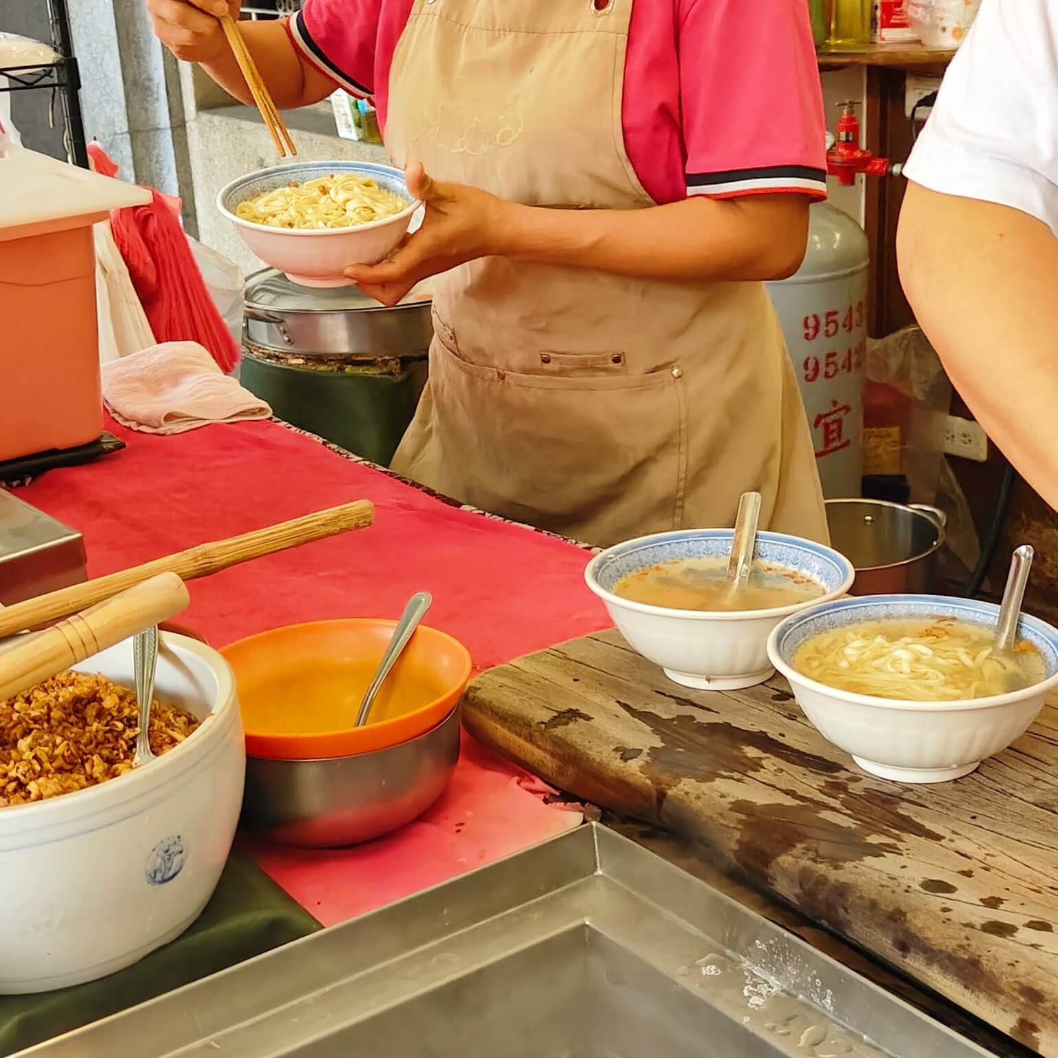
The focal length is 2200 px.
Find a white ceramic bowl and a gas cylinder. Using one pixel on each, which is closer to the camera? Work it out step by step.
White ceramic bowl: pixel (916, 722), depth ≈ 117.2 cm
Gas cylinder: pixel (830, 340), depth ≈ 282.1 cm
Comparison: 117.2 < 282.1
Answer: white ceramic bowl
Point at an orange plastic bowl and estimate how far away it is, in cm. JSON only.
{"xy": [334, 686], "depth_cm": 130.9}
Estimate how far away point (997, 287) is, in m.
1.102
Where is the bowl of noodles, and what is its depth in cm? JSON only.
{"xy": [917, 680], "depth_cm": 122.3}
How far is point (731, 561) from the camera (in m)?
1.399
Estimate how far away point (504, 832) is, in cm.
123.9
